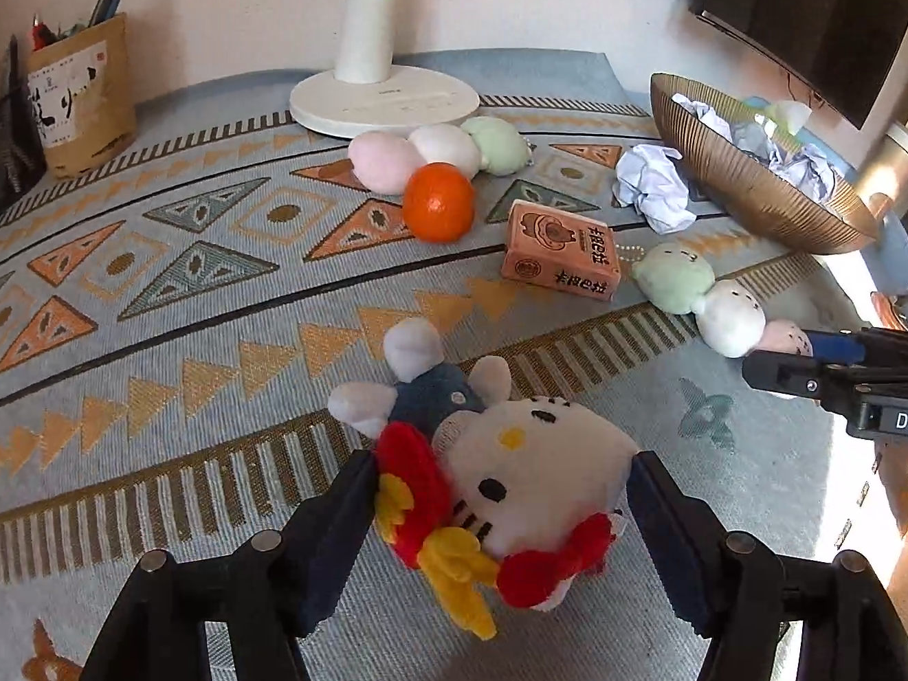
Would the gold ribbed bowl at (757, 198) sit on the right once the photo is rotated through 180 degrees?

no

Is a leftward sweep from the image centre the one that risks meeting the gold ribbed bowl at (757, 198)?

no

